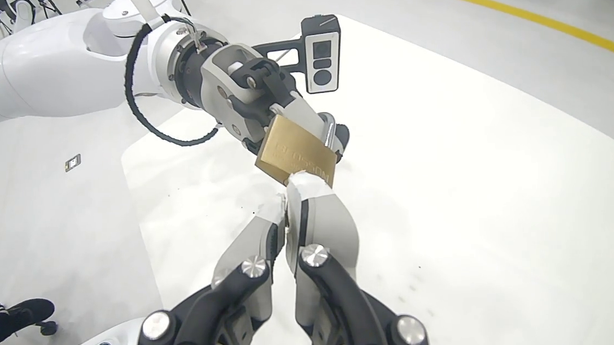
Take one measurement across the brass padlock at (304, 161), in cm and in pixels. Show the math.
True size ≈ 5.1 cm
Opposite edges: (263, 139), (333, 177)
Size in the image = √((333 − 263)² + (177 − 139)²) = 80 px
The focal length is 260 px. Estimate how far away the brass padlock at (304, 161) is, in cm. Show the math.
Distance from the camera = focal length × true size ÷ size in the image = 260 × 5.1 ÷ 80 = 16.6 cm
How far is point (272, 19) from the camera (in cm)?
249.1
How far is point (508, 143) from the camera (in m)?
0.333
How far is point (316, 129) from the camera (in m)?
0.176
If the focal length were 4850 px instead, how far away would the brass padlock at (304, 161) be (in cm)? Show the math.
Distance from the camera = focal length × true size ÷ size in the image = 4850 × 5.1 ÷ 80 = 309.2 cm
